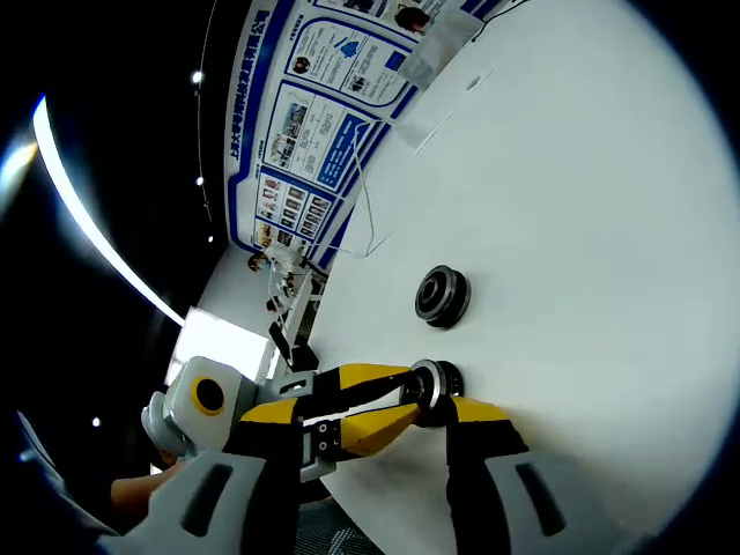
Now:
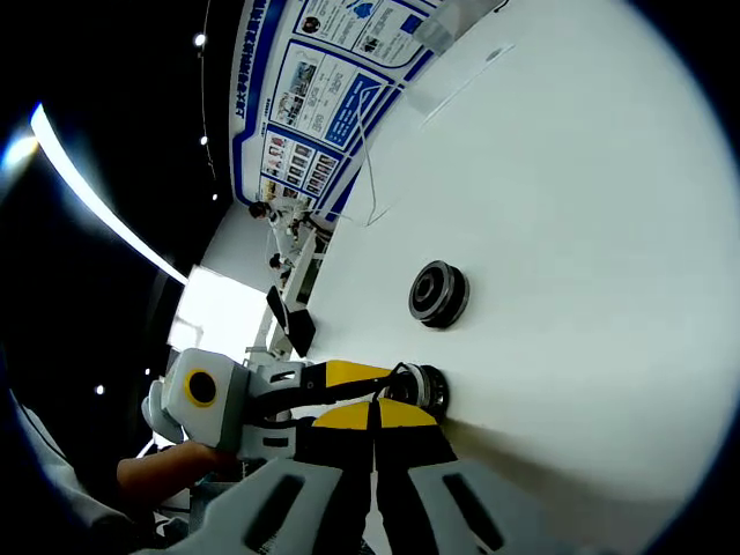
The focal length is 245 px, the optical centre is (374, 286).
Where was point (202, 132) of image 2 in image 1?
[198, 173]
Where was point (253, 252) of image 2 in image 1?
[250, 296]
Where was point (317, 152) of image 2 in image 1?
[310, 194]
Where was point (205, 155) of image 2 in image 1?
[201, 196]
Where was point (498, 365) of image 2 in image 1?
[508, 346]
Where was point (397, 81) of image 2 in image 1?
[384, 119]
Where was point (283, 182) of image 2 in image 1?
[278, 225]
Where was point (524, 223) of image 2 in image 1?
[512, 221]
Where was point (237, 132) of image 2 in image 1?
[232, 174]
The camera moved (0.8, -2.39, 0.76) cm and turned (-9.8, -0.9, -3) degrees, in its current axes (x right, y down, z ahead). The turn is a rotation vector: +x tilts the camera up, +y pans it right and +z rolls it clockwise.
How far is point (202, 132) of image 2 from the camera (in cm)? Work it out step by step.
Same point in image 1: (198, 173)
Lens distortion: too large to triangulate
Estimated depth ≈ 211.6 cm
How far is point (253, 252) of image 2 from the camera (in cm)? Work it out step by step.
Same point in image 1: (250, 296)
Lens distortion: too large to triangulate
Estimated depth ≈ 395.3 cm
